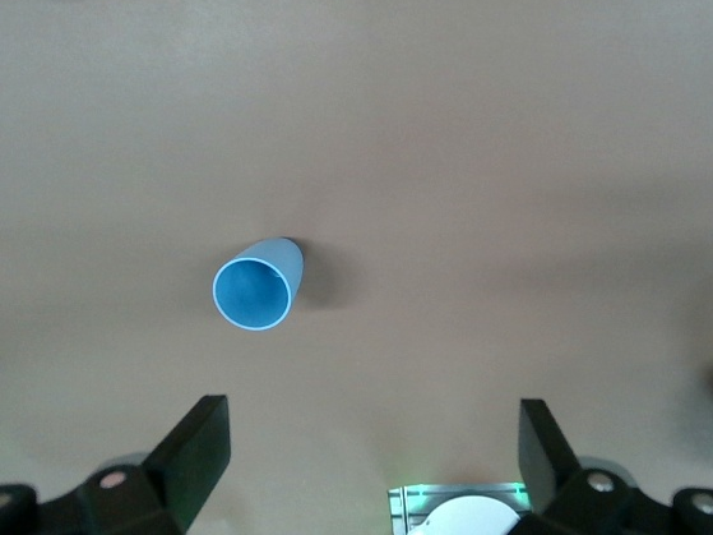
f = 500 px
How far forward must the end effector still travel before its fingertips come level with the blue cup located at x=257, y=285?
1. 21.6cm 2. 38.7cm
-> 2
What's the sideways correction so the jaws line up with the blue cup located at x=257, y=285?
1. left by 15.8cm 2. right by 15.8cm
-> 1
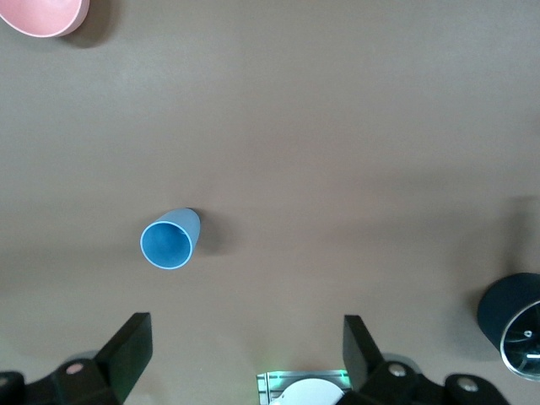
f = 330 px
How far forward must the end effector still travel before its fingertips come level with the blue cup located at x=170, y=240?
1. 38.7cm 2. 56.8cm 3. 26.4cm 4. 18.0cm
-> 1
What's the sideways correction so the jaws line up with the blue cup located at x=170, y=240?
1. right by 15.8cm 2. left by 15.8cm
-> 2
